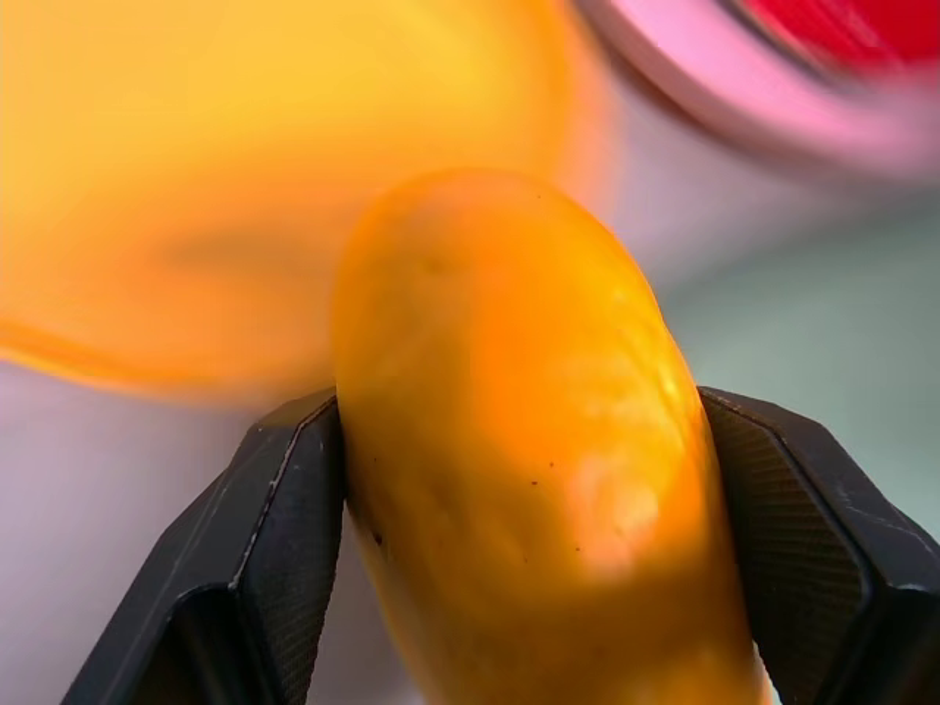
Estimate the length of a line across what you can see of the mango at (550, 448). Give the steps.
Physical size ≈ 5.2 cm
Edges: (349, 488), (705, 418)
Size in the image = √((705 - 349)² + (488 - 418)²) = 363 px
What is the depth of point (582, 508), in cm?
6.7
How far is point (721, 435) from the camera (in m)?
0.083
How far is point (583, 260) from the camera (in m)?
0.082
